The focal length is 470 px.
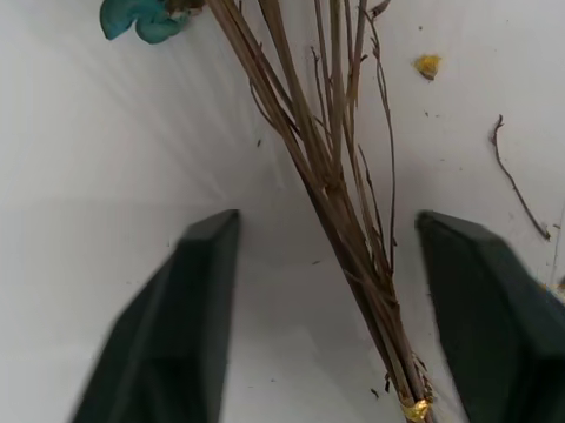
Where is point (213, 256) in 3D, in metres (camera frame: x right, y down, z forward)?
(-0.012, 0.008, 0.079)

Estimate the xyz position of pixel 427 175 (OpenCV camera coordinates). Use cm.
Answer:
(3.3, -0.8, 10.6)

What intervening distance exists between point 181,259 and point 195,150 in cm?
3.8

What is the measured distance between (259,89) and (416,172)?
0.132ft

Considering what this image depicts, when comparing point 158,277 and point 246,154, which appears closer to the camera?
point 158,277

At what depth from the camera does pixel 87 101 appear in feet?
0.35

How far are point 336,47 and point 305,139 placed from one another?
21 mm

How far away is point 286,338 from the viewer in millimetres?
107

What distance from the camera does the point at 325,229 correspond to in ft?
0.34

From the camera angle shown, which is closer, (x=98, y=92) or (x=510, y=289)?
(x=510, y=289)

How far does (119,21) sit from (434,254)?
8.3 cm

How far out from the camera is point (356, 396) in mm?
108

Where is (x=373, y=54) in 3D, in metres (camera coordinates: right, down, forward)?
(0.021, -0.036, 0.104)

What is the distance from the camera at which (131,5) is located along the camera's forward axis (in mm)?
96

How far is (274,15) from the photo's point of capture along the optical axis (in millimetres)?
91

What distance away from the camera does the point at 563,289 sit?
109 millimetres

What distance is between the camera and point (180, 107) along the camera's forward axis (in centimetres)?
10.7

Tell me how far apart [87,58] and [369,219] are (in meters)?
0.07

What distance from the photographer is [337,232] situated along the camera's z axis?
0.329ft

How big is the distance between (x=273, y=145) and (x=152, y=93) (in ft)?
0.10
